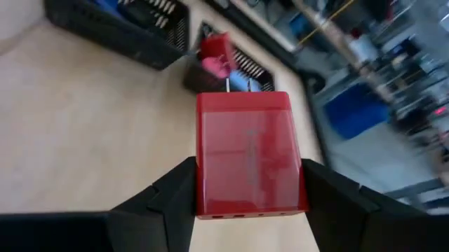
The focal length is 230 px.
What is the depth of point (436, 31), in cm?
397.4
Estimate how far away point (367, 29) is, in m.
3.31
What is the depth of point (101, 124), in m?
0.21
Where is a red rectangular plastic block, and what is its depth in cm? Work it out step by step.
Position in the image: (249, 153)
Edges: (246, 91), (252, 216)
Size in the image = √((252 - 246)² + (216 - 91)²) = 125 px
Actual size ≈ 5.3 cm
Distance from the camera = focal length × actual size / size in the image = 230 × 5.3 / 125 = 9.8 cm
